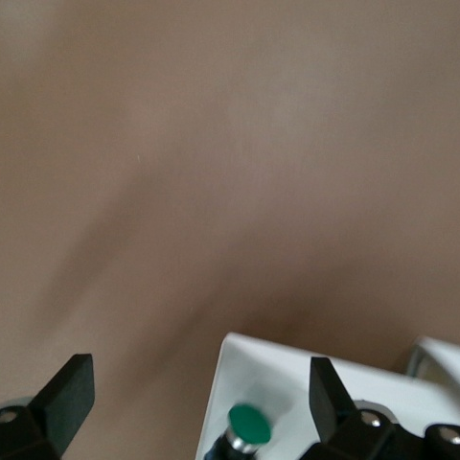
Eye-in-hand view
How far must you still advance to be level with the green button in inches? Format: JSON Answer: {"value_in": 4.6}
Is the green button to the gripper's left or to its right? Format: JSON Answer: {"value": "right"}
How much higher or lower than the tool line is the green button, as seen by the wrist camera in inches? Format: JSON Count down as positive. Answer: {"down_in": 4.2}
